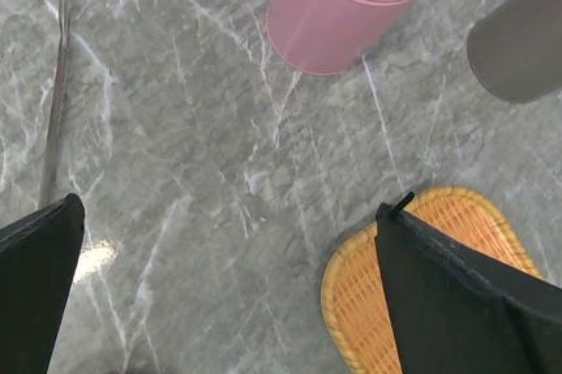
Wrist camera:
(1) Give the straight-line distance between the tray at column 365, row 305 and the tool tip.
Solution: 13.2 inches.
